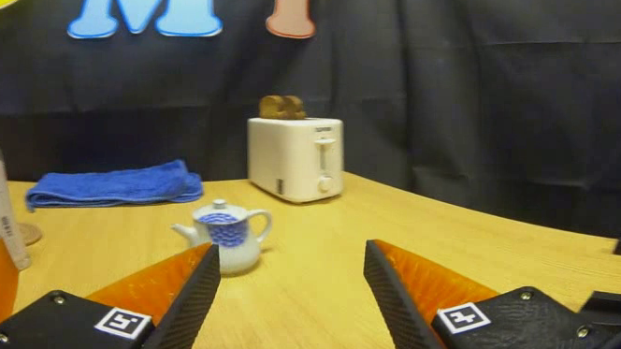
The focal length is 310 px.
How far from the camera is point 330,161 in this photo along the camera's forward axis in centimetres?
53.6

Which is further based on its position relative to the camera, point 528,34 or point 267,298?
point 528,34

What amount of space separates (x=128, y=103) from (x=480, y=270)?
0.696m

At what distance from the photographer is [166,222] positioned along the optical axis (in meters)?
0.430

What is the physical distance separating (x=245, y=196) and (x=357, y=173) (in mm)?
383

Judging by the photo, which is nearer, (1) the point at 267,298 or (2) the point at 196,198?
(1) the point at 267,298

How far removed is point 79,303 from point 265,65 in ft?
2.300

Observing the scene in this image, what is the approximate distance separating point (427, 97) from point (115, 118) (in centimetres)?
79.5

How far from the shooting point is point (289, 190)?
0.534 meters

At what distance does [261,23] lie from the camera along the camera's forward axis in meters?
0.634

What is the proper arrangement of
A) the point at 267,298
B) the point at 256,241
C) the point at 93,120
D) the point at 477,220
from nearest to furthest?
the point at 267,298
the point at 256,241
the point at 477,220
the point at 93,120

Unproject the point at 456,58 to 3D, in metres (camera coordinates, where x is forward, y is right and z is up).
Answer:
(0.685, 0.408, 0.334)

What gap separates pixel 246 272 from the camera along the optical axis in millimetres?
310

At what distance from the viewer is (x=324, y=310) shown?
24.9 cm

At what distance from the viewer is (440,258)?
32.7 centimetres

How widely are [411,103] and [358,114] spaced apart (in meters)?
0.160

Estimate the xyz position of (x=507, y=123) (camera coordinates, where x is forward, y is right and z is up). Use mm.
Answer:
(637, 508, 117)

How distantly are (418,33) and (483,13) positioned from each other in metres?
0.212

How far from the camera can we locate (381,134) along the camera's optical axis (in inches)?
32.62

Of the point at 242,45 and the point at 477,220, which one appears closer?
the point at 477,220

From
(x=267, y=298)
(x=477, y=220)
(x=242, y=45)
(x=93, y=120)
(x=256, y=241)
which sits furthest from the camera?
(x=242, y=45)

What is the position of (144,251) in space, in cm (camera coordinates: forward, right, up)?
(33.0, -20.5, -12.2)

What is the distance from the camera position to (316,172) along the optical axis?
52.8 centimetres
